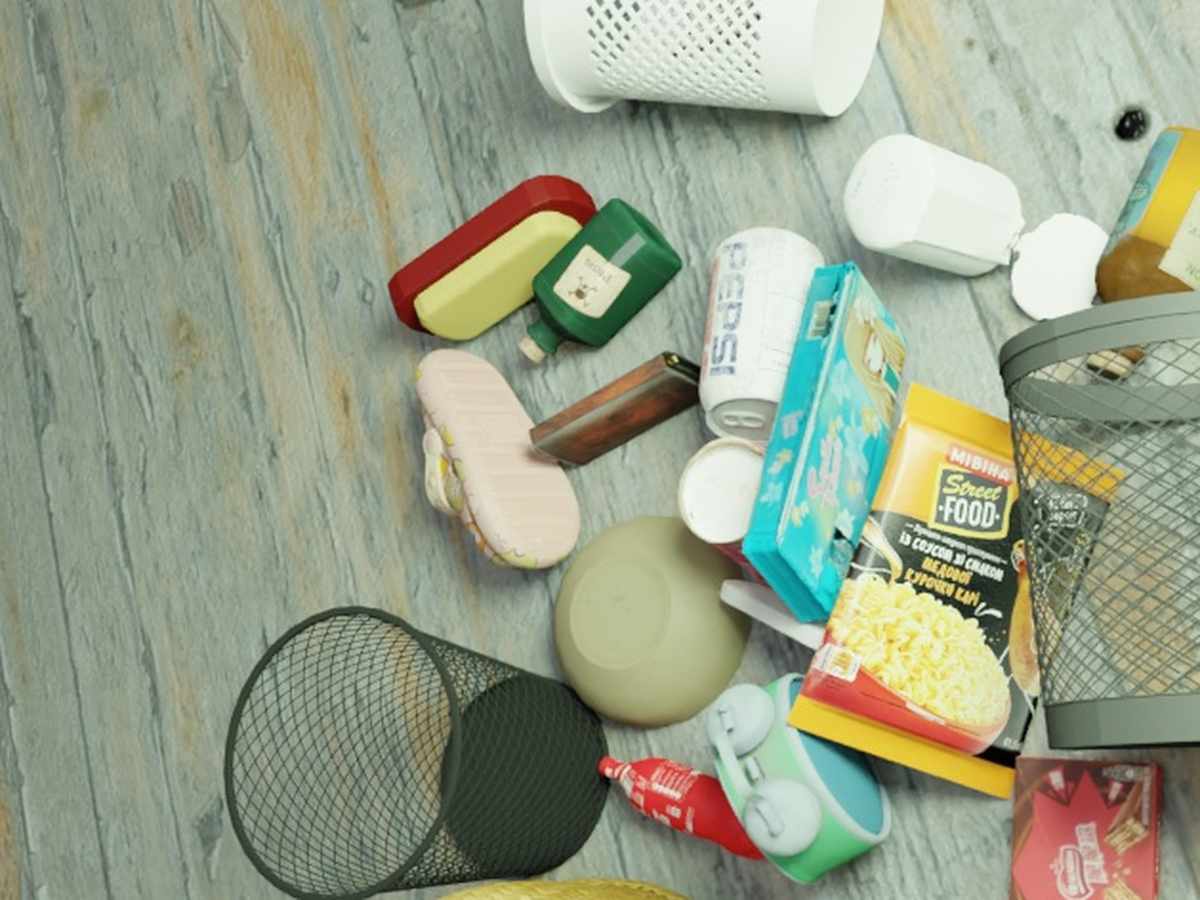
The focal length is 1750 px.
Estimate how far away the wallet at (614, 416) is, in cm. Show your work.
Opposite edges: (536, 455), (698, 368)
Real size: about 13.2 cm
Apparent size = sqrt((698 - 536)^2 + (455 - 368)^2) = 184 px
Depth = focal length * real size / apparent size = 1750 * 13.2 / 184 = 125.5 cm
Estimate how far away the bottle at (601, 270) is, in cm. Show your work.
Opposite edges: (526, 355), (656, 225)
Real size: about 13.6 cm
Apparent size = sqrt((656 - 526)^2 + (355 - 225)^2) = 184 px
Depth = focal length * real size / apparent size = 1750 * 13.6 / 184 = 129.3 cm
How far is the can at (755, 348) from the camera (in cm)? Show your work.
Opposite edges: (780, 228), (711, 435)
Real size: about 14.9 cm
Apparent size = sqrt((780 - 711)^2 + (435 - 228)^2) = 218 px
Depth = focal length * real size / apparent size = 1750 * 14.9 / 218 = 119.6 cm
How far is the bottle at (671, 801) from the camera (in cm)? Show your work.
Opposite edges: (598, 771), (749, 835)
Real size: about 11.0 cm
Apparent size = sqrt((749 - 598)^2 + (835 - 771)^2) = 164 px
Depth = focal length * real size / apparent size = 1750 * 11.0 / 164 = 117.4 cm
